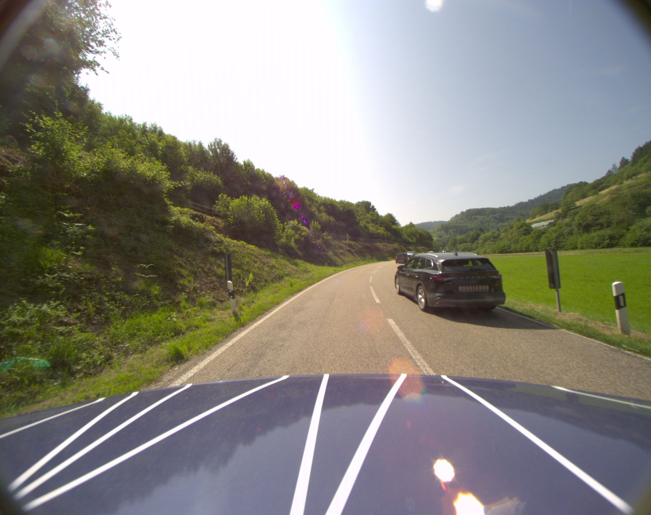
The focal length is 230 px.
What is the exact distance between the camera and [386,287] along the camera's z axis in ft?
36.8

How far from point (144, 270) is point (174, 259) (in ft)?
4.65

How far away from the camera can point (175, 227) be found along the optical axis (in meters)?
8.65

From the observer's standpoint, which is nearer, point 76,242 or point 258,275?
point 76,242

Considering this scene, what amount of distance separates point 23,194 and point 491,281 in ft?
33.4

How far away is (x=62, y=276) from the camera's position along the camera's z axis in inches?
169

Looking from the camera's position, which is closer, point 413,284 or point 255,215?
point 413,284

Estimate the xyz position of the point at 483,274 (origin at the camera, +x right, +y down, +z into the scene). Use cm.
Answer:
(294, 27, 428)

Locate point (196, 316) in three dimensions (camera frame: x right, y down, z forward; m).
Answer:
(-3.36, 1.46, 5.91)

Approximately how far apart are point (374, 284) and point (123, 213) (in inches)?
424

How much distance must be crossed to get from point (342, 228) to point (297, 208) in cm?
1278

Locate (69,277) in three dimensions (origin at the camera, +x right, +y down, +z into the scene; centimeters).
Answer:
(-495, 33, 440)

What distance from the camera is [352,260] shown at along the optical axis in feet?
114

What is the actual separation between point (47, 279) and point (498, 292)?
802cm

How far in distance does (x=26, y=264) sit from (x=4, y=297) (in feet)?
2.67

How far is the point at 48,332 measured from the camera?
3.55 meters

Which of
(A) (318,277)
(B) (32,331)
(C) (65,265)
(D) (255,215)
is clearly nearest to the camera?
(B) (32,331)

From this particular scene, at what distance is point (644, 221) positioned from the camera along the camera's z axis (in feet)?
258

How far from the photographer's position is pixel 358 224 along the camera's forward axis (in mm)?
57039

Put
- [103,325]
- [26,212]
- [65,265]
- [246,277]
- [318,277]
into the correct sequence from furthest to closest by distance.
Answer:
[318,277], [246,277], [26,212], [65,265], [103,325]

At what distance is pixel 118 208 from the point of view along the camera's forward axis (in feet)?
22.8

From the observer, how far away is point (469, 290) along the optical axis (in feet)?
14.1

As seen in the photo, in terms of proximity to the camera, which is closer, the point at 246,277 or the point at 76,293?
the point at 76,293
